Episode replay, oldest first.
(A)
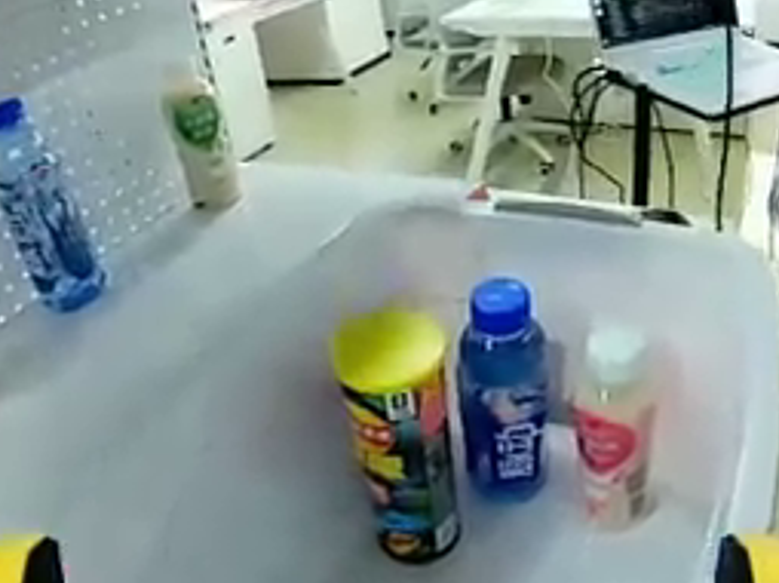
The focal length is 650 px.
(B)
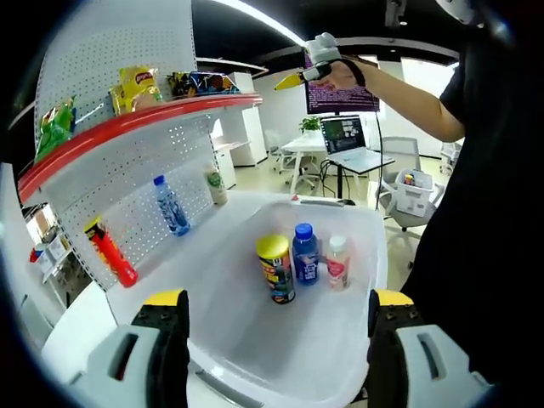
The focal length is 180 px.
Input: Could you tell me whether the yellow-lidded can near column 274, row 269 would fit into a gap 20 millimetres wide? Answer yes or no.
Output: No.
